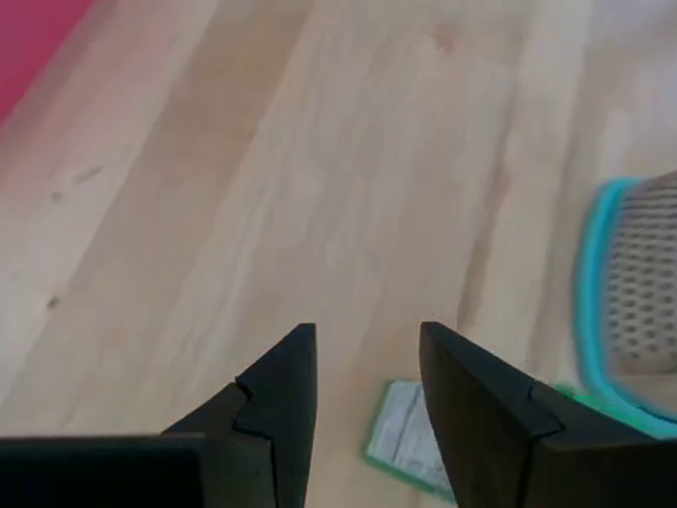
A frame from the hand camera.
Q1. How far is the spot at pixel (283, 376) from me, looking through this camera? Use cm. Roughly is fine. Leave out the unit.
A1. 8

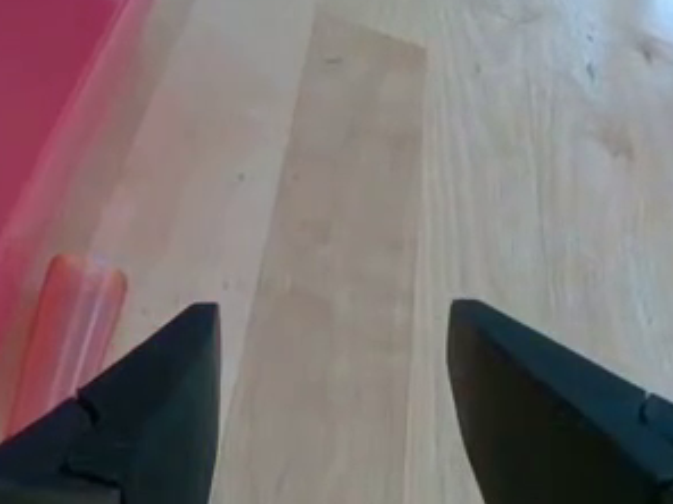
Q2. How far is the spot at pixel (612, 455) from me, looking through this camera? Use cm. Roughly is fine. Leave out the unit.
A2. 7

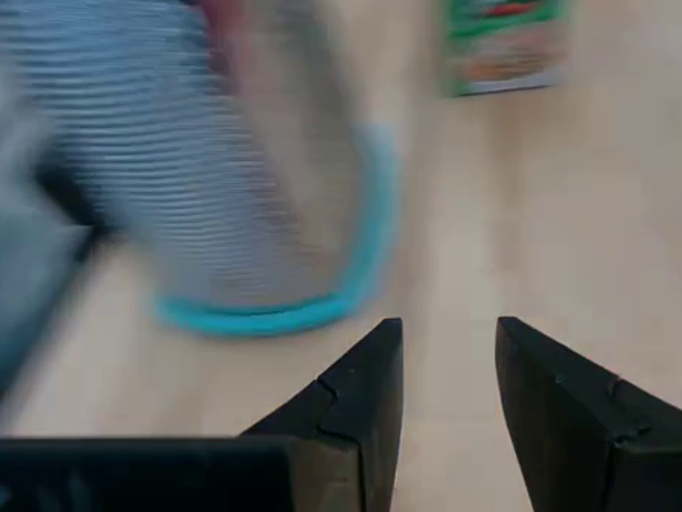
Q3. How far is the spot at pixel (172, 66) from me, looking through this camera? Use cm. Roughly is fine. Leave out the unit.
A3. 15

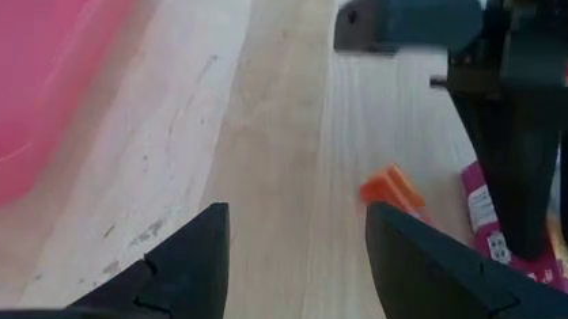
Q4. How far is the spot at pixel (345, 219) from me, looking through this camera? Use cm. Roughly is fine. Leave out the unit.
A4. 20

